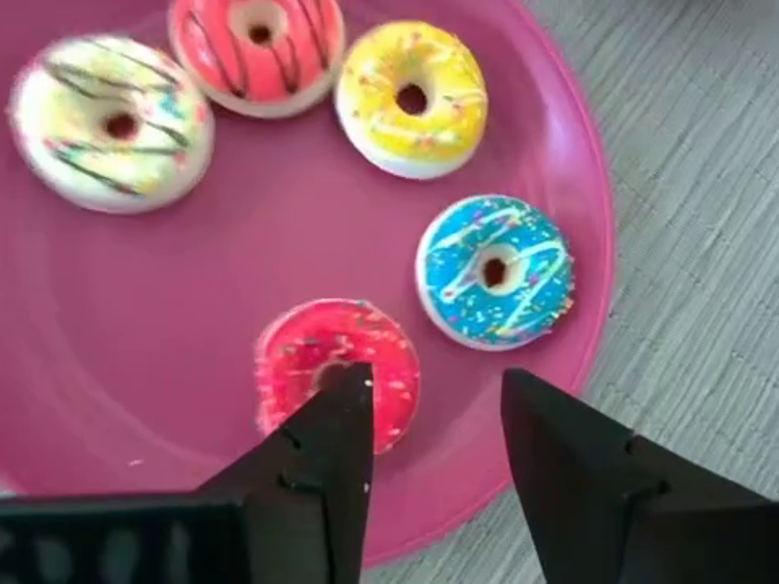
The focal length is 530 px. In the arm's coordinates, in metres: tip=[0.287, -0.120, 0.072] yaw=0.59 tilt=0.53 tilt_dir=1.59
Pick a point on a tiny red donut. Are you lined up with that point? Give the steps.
Tiny red donut: at (330, 333)
Spot straight below the gripper: (355, 370)
Offset right in the image ≈ -0.012 m
Offset up in the image ≈ 0.013 m
Image right, in the arm's axes = (cos(yaw), sin(yaw)) = (cos(0.59), sin(0.59)) = (0.831, 0.556)
Image up, in the arm's axes = (-sin(yaw), cos(yaw)) = (-0.556, 0.831)
Move = offset right * image right + offset up * image up = -0.012 * (0.831, 0.556) + 0.013 * (-0.556, 0.831) = (-0.017, 0.004) m
Target = tip + move = (0.287, -0.120) + (-0.017, 0.004) = (0.270, -0.116) m
Distance to move = sqrt((-0.017)^2 + 0.004^2) = 0.017 m
Lined up (within 0.02 m)? 0.017 < 0.02, so yes
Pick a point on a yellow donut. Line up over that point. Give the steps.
Yellow donut: at (409, 54)
Spot straight below the gripper: (355, 370)
Offset right in the image ≈ 0.013 m
Offset up in the image ≈ 0.107 m
Image right, in the arm's axes = (cos(yaw), sin(yaw)) = (cos(0.59), sin(0.59)) = (0.831, 0.556)
Image up, in the arm's axes = (-sin(yaw), cos(yaw)) = (-0.556, 0.831)
Move = offset right * image right + offset up * image up = 0.013 * (0.831, 0.556) + 0.107 * (-0.556, 0.831) = (-0.049, 0.096) m
Target = tip + move = (0.287, -0.120) + (-0.049, 0.096) = (0.238, -0.024) m
Distance to move = sqrt((-0.049)^2 + 0.096^2) = 0.108 m
Already lined up (within 0.02 m)? 0.108 >= 0.02, so no
